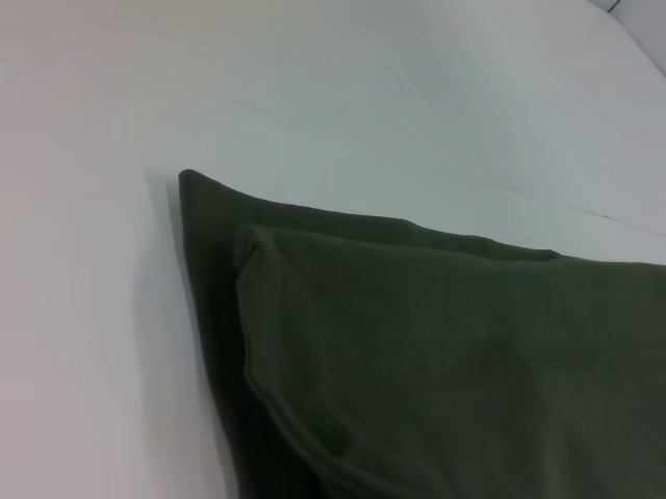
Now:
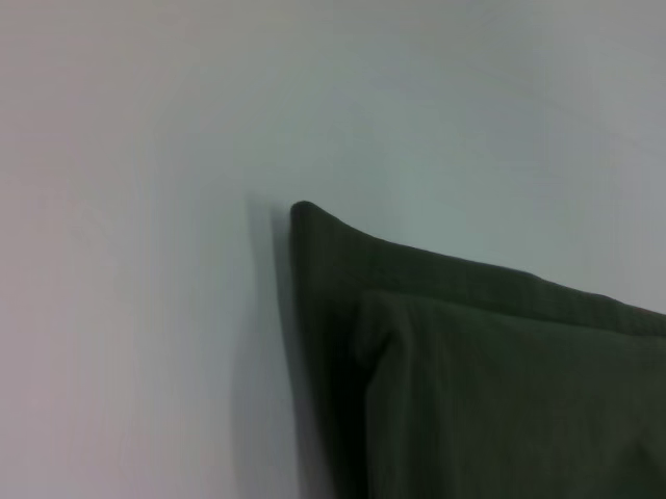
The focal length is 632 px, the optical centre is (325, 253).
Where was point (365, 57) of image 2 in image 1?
[348, 176]
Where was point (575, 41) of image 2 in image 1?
[538, 127]
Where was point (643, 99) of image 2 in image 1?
[607, 172]
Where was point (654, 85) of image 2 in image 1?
[616, 158]
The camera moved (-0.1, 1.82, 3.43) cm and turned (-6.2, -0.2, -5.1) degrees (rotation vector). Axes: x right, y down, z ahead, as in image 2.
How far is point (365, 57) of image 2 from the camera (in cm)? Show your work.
In image 1: (348, 176)
Lens distortion: small
Without the rotation = (348, 176) rotated by (6.2, 0.2, 5.1) degrees = (361, 108)
Parallax in y = 108 - 57 = 51 px
Pixels from centre = 108 - 253 = -145 px
Depth = (focal length * move down - pixels from centre * move ahead) / parallax = (632 * 1.82 - (-145) * 3.43) / 51 = (1150.24 - (-497.35)) / 51 = 1647.59 / 51 = 32.3 cm
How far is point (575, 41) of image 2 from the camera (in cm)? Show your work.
In image 1: (538, 127)
Lens distortion: small
Without the rotation = (538, 127) rotated by (6.2, 0.2, 5.1) degrees = (560, 74)
Parallax in y = 74 - 41 = 33 px
Pixels from centre = 74 - 253 = -179 px
Depth = (focal length * move down - pixels from centre * move ahead) / parallax = (632 * 1.82 - (-179) * 3.43) / 33 = (1150.24 - (-613.97)) / 33 = 1764.21 / 33 = 53.5 cm
